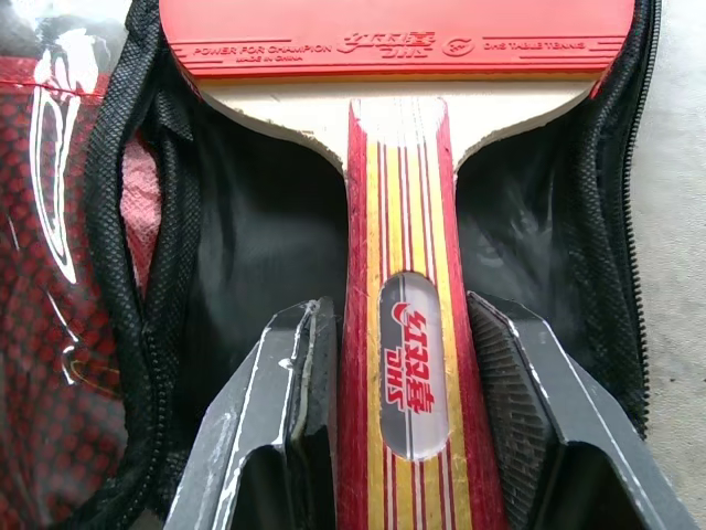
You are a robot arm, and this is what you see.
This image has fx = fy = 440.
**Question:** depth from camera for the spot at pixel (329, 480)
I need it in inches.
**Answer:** It's about 2.6 inches away.

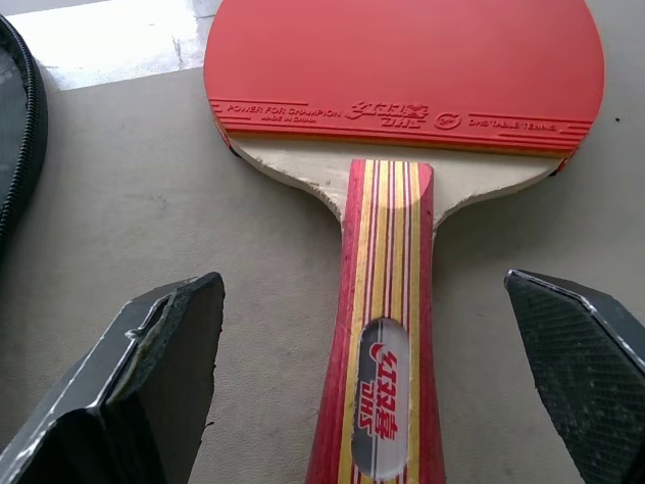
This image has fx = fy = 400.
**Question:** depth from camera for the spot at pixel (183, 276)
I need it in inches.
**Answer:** It's about 5.2 inches away.

